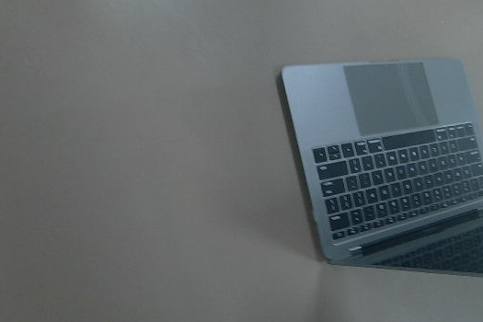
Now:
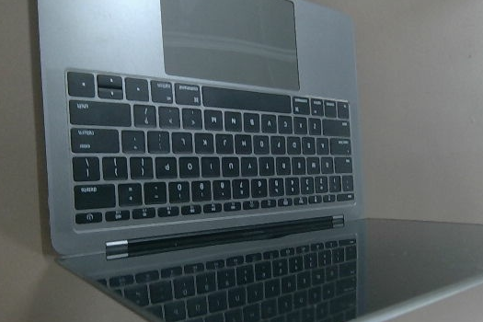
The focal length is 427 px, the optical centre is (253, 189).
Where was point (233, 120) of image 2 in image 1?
[403, 155]
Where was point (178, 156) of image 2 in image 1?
[377, 187]
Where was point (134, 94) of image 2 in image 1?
[347, 153]
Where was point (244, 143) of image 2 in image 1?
[412, 169]
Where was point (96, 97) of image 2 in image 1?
[328, 161]
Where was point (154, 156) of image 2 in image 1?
[364, 190]
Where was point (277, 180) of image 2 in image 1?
[437, 190]
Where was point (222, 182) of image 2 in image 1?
[404, 198]
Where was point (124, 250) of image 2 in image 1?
[360, 252]
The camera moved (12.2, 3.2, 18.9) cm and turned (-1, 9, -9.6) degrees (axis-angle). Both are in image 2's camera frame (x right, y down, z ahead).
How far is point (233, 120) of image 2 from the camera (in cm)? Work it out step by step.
Match in image 1: (403, 155)
Lens distortion: small
Without the rotation = (403, 155) rotated by (1, -9, 9.6) degrees = (335, 168)
Parallax in x = 335 − 233 = 102 px
Pixels from centre = 335 − 253 = 82 px
Depth = (focal length × move right − pixels from centre × move ahead) ÷ parallax = (427 × 12.2 − 82 × 18.9) ÷ 102 = (5209.4 − 1549.8) ÷ 102 = 3659.6 ÷ 102 = 35.9 cm
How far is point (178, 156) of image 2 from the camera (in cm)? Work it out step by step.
Match in image 1: (377, 187)
Lens distortion: small
Without the rotation = (377, 187) rotated by (1, -9, 9.6) degrees = (306, 194)
Parallax in x = 306 − 178 = 128 px
Pixels from centre = 306 − 253 = 53 px
Depth = (focal length × move right − pixels from centre × move ahead) ÷ parallax = (427 × 12.2 − 53 × 18.9) ÷ 128 = (5209.4 − 1001.7) ÷ 128 = 4207.7 ÷ 128 = 32.9 cm
